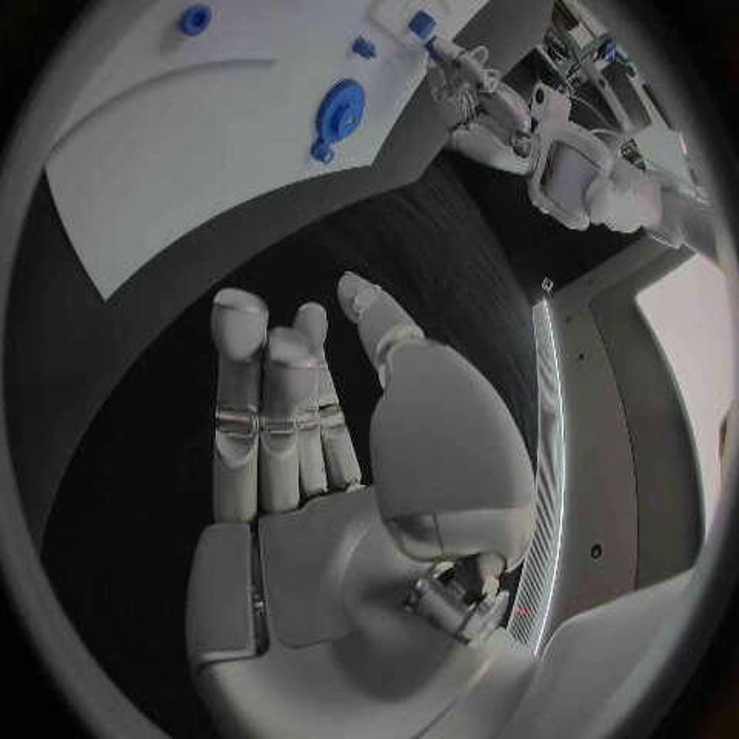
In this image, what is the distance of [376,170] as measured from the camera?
0.342 meters

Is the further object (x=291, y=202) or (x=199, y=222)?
(x=291, y=202)

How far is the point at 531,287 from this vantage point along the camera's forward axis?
7.424 feet

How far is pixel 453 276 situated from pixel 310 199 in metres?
1.170

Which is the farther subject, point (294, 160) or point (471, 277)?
point (471, 277)

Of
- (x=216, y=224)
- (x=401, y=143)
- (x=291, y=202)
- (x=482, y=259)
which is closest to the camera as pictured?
(x=216, y=224)

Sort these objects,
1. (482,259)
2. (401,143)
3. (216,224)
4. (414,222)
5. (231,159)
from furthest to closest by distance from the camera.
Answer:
(482,259) → (414,222) → (401,143) → (216,224) → (231,159)

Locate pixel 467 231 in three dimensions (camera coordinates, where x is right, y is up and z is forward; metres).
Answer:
(0.907, 0.966, 1.551)

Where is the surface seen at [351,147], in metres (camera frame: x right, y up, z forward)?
(-0.017, 0.243, 0.223)

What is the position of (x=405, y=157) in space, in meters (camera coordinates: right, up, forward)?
(0.098, 0.397, 0.388)

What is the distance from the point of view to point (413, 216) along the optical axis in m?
1.126

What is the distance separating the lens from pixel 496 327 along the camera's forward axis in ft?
4.595

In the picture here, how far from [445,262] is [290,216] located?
118.1cm

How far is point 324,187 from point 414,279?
79.9 cm

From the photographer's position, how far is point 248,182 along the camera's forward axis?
0.147 m

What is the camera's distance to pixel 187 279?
6.54 inches

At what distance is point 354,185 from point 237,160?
0.269 m

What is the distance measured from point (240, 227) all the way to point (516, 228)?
121.07 inches

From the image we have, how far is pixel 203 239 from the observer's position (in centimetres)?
15.4

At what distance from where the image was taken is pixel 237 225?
184 millimetres

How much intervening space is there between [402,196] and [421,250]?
34.6 cm

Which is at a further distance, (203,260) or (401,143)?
(401,143)

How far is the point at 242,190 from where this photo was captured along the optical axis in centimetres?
14.8
